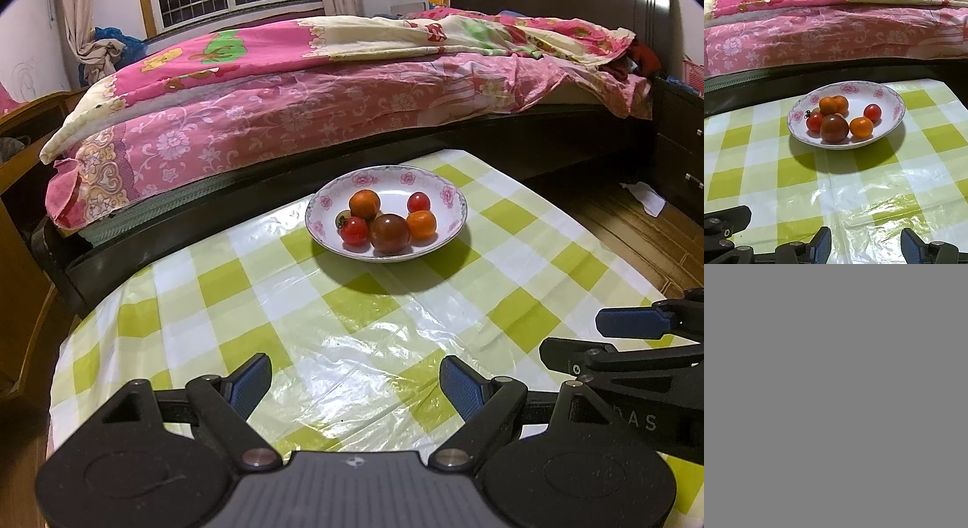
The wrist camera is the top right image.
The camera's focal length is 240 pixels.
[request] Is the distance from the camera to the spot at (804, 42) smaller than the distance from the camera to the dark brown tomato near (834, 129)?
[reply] No.
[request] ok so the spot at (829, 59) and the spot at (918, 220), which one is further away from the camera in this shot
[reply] spot at (829, 59)
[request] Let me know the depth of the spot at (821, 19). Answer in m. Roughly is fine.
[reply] 0.44
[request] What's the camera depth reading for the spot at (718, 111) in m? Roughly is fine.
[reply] 0.49
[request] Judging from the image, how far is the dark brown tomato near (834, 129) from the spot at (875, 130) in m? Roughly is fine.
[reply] 0.07
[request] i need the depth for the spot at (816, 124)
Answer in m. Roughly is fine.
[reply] 0.37
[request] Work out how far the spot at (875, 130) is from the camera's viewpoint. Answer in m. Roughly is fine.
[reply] 0.36
